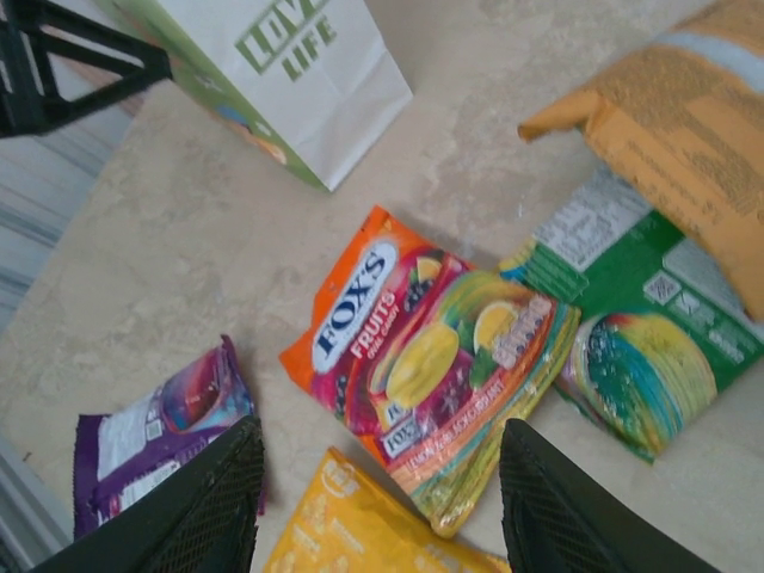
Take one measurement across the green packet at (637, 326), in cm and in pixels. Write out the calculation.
Real size ≈ 12.2 cm
Opposite edges: (541, 226), (710, 403)
Apparent size = √((710 - 541)² + (403 - 226)²) = 245 px
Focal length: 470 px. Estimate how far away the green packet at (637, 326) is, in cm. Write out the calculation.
Depth = focal length · real size / apparent size = 470 · 12.2 / 245 = 23.4 cm
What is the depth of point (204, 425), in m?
0.322
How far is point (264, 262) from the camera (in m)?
0.402
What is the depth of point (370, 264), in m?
0.314
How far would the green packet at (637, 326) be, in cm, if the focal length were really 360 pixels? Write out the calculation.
Depth = focal length · real size / apparent size = 360 · 12.2 / 245 = 17.9 cm
